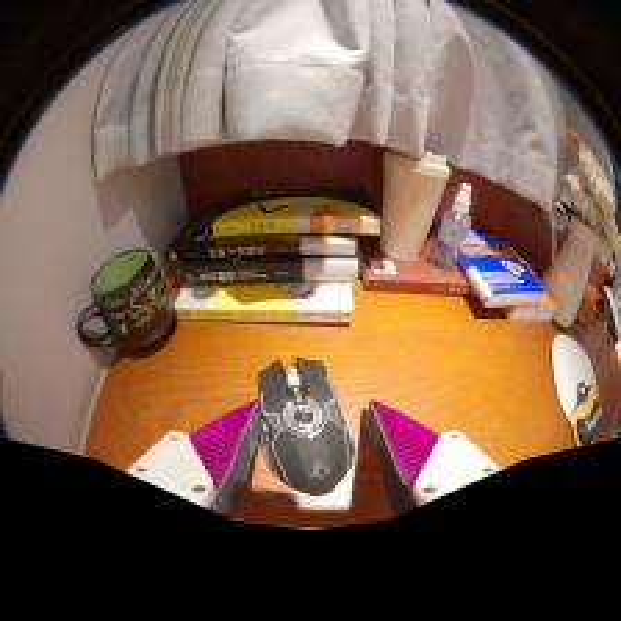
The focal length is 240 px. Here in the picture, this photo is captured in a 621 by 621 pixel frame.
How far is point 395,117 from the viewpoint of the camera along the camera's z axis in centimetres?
16.3

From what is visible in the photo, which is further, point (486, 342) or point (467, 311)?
point (467, 311)

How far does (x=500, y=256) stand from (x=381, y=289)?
239 millimetres

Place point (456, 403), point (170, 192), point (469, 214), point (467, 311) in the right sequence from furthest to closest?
1. point (469, 214)
2. point (170, 192)
3. point (467, 311)
4. point (456, 403)

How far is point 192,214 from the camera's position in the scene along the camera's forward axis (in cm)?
41.2

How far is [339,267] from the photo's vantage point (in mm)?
269

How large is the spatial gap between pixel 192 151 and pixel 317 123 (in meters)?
0.33

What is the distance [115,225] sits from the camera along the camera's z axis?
0.708 ft

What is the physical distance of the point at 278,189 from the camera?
0.37 m

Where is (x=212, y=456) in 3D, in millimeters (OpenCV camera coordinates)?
(-45, 66, 88)

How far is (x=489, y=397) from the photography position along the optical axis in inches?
7.79

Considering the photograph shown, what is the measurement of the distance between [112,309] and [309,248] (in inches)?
8.81

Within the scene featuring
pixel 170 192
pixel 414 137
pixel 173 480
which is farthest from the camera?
pixel 170 192

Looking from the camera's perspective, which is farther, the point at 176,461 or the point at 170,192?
the point at 170,192

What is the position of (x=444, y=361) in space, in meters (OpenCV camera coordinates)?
(0.149, 0.058, 0.237)

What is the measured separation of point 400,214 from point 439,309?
136 mm

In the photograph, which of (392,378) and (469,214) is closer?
(392,378)

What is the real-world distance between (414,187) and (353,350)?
208 millimetres

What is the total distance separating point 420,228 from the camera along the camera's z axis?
29.2 centimetres

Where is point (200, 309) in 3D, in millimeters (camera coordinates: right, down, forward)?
(-129, -1, 266)

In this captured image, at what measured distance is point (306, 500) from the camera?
0.14 metres

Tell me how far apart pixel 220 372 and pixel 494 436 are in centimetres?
29.5

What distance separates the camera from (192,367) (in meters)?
0.23
